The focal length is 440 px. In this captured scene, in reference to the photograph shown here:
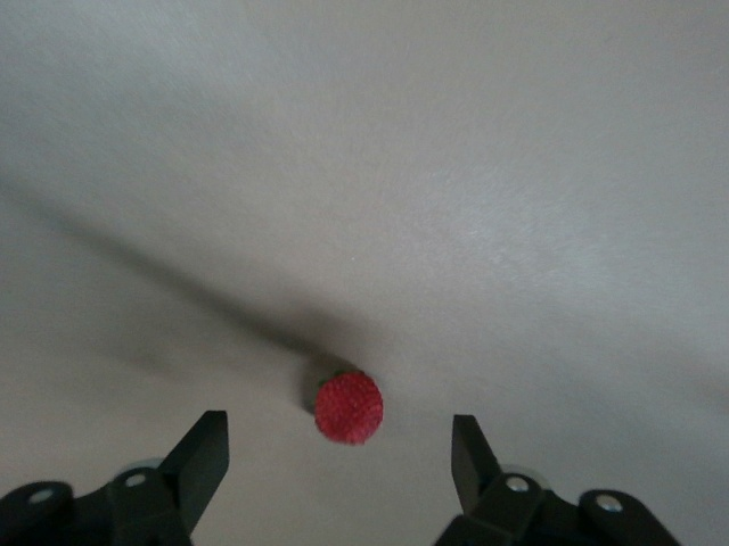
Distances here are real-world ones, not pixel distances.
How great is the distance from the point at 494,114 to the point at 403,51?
4.6 cm

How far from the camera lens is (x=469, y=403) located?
0.705 feet

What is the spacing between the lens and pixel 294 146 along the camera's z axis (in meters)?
0.180

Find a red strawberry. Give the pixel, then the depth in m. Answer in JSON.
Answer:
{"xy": [349, 406], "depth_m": 0.185}

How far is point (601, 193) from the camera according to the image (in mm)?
199

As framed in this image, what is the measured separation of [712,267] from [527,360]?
0.102 meters

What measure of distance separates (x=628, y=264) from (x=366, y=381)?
136mm

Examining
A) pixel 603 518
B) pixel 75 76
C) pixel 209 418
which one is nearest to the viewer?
pixel 603 518

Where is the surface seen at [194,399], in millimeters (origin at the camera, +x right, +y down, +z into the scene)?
(-78, 55, 198)

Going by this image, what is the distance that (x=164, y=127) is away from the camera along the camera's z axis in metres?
0.173

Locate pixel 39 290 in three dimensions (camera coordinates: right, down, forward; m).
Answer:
(-0.136, 0.005, 0.181)

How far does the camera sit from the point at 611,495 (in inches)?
3.95

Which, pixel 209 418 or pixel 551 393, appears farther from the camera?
pixel 551 393

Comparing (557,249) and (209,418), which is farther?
(557,249)

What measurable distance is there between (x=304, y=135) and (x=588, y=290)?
14.9 cm

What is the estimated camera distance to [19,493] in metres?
0.099

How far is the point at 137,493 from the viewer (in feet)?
0.337

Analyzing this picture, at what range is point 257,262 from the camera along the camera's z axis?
18.9cm
